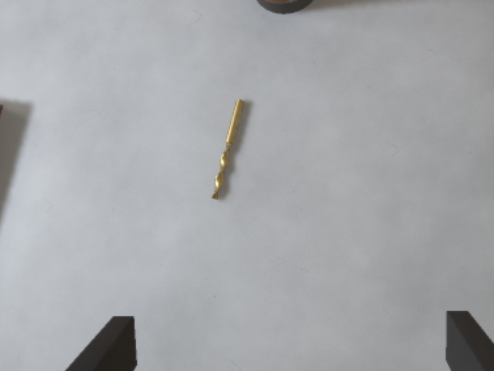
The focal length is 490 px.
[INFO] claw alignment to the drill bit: 0.043m left, 0.026m up
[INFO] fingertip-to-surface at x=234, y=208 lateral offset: 0.040m left
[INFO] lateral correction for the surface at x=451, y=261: 0.089m right
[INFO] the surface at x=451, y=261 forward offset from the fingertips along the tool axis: 0.154m
